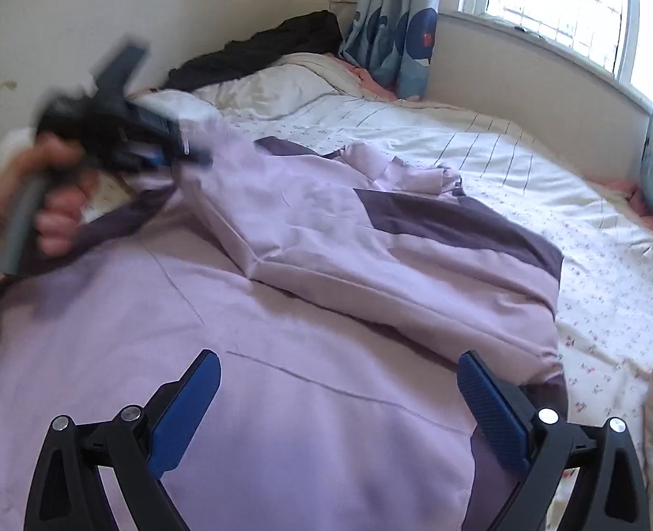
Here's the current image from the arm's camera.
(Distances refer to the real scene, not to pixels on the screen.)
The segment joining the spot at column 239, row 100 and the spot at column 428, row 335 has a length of 766mm.
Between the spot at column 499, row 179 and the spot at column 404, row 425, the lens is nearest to the spot at column 404, row 425.
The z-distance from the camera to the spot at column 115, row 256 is 230mm.
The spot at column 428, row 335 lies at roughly 190mm from the camera.
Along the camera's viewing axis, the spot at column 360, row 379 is 173mm out.
